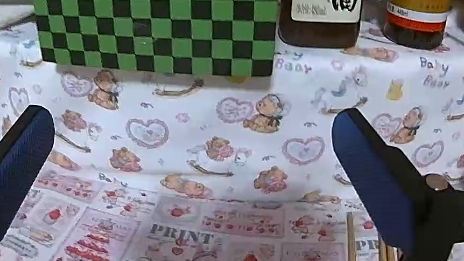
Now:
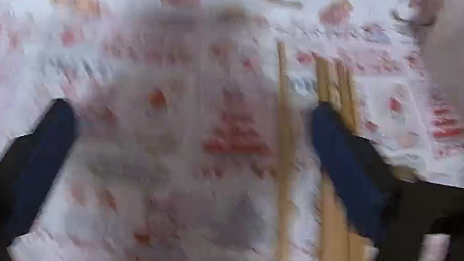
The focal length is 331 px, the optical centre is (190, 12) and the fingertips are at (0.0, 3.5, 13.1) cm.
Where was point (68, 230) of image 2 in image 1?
out of view
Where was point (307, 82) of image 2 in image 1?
[371, 243]
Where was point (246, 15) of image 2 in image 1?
[323, 197]
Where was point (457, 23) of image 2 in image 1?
out of view
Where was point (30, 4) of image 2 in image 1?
[146, 185]
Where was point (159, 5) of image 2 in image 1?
[253, 191]
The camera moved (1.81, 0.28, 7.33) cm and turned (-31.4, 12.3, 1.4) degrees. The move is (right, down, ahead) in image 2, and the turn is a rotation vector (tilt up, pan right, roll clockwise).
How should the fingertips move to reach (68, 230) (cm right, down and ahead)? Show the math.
In image 1: out of view, so can't triangulate
Depth by eye: about 13.8 cm
Right of the camera: about -6.4 cm
Down from the camera: about 11.4 cm
From the fingertips = (right, down, depth) - fingertips = (-6.4, 11.4, 13.8) - (0.0, 3.5, 13.1) = (-6.4, 7.9, 0.7) cm
Between the fingers? no
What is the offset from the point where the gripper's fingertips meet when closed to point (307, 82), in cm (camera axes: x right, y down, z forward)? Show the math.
In image 1: (371, 243)
Lens distortion: too large to triangulate
Depth by eye: about 22.2 cm
Right of the camera: about 8.4 cm
Down from the camera: about 5.0 cm
From the fingertips = (right, down, depth) - fingertips = (8.4, 5.0, 22.2) - (0.0, 3.5, 13.1) = (8.4, 1.5, 9.1) cm
Between the fingers? no
